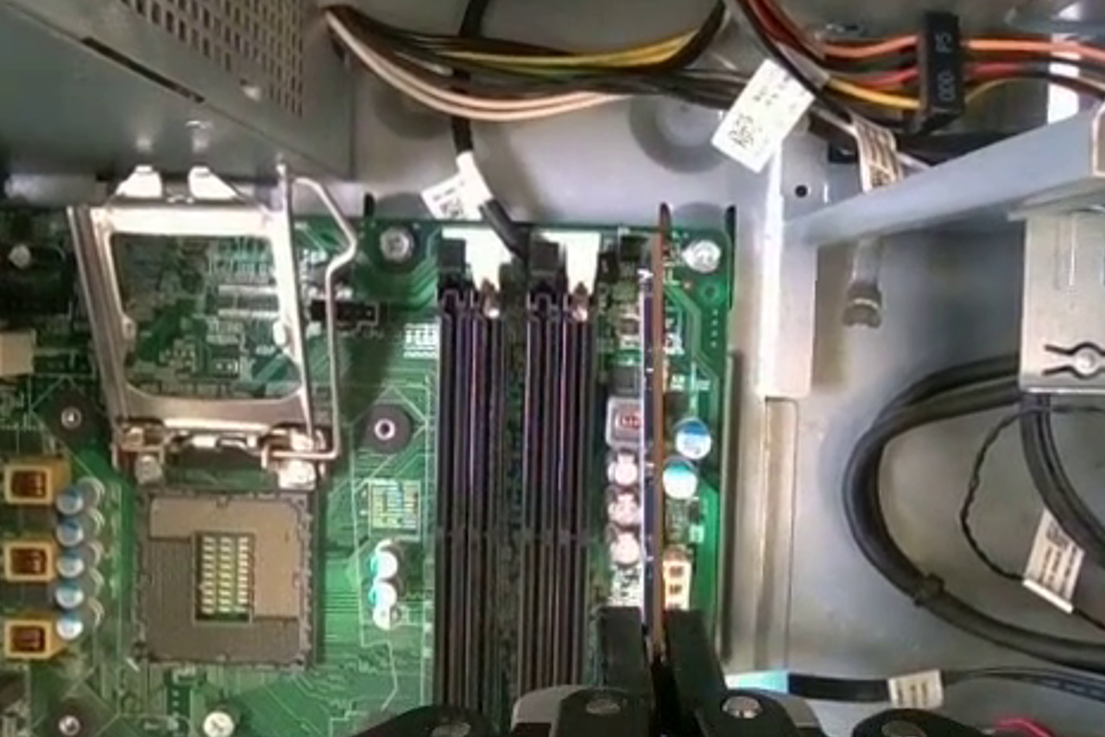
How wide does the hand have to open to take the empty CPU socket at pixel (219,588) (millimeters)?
The empty CPU socket at pixel (219,588): about 40 millimeters.
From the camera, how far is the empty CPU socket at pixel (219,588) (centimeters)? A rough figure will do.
Close to 22 centimeters.
